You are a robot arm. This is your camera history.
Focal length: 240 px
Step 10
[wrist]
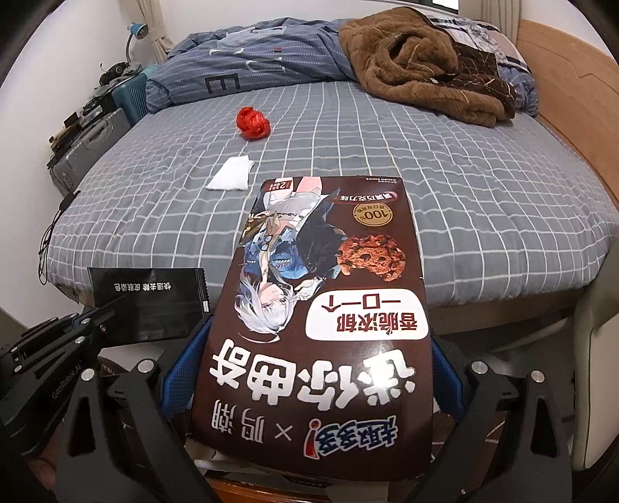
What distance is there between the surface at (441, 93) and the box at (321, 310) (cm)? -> 73.7 cm
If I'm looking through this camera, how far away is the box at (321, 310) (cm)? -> 8.7 cm
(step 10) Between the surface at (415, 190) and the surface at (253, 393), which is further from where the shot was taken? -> the surface at (415, 190)
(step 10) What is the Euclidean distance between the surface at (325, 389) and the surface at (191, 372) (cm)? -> 5.2 cm
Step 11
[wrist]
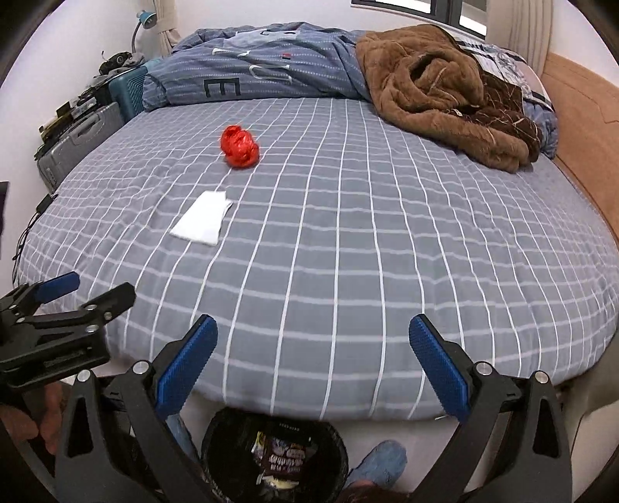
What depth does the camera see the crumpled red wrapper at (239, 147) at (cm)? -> 37.3 cm
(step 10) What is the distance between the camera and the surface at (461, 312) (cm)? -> 34.9 cm
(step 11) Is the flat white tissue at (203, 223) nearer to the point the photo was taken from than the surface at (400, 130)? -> yep
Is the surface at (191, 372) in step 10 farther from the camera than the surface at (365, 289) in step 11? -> nope
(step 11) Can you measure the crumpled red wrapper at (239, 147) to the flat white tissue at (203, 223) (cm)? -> 15.8 cm
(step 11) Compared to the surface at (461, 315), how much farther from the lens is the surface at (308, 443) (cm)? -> 20.0 cm
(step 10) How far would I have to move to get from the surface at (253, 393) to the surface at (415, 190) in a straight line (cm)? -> 35.5 cm
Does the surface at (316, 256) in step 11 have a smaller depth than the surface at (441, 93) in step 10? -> yep
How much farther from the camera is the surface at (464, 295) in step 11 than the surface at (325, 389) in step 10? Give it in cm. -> 17.5 cm
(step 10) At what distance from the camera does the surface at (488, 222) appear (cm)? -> 30.1 cm
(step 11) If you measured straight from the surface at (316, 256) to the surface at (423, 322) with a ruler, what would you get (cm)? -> 18.6 cm
